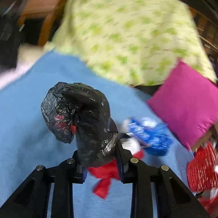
Prompt: Tell me how far into the scene pixel [40, 84] sits, measured from the camera. Tell me briefly.
Response: 33.2 cm, roughly.

Prompt: Tell me how far into the scene pixel [48, 107] sits, measured from the camera. Tell me briefly.
Response: 9.7 cm, roughly.

Prompt: Tell me how far into the scene pixel [128, 44] sits, measured from the camera. Tell me briefly.
Response: 80.0 cm, roughly.

Prompt: Tell me how far into the scene pixel [116, 196] sits, measured from the camera. Tell me briefly.
Response: 15.0 cm, roughly.

Prompt: Tell me how far into the scene pixel [28, 147] sits, measured from the camera. Tell me briefly.
Response: 15.3 cm, roughly.

